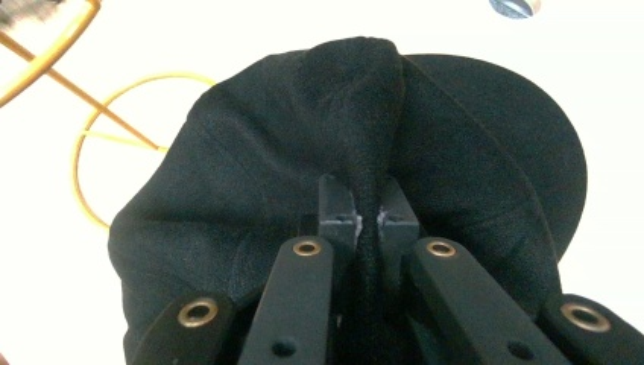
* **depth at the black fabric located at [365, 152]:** 10cm
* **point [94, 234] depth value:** 28cm
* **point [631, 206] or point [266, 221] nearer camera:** Point [266, 221]
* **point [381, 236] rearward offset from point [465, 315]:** 3cm
